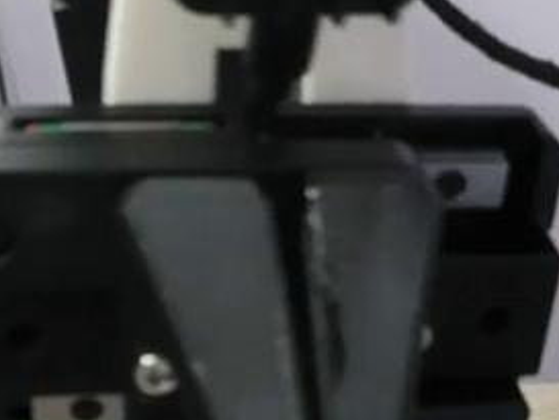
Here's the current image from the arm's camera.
When you look at this picture and think about how far things are from the camera, which would you say is nearer, the spot at pixel (527,357) or the spot at pixel (281,380)?
(1) the spot at pixel (527,357)
(2) the spot at pixel (281,380)
2
When you look at this picture and think about how far things are from the camera, which would you say is nearer, the spot at pixel (484,232) or the spot at pixel (304,9)?
(1) the spot at pixel (304,9)
(2) the spot at pixel (484,232)
1
Find the distance between the spot at pixel (426,298) and the camera.
(1) 70 mm
(2) 138 mm
(3) 193 mm
(4) 98 mm
2
Quick check: how far is the spot at pixel (304,9) from the spot at pixel (527,357)?
(1) 128 mm
(2) 82 mm
2
Would the spot at pixel (273,154) be more than 200 mm from the camera in this shot?
(1) No
(2) Yes
1
Checking: how far is the spot at pixel (422,302) from my camera right now?
(1) 137 mm
(2) 291 mm
(3) 619 mm
1
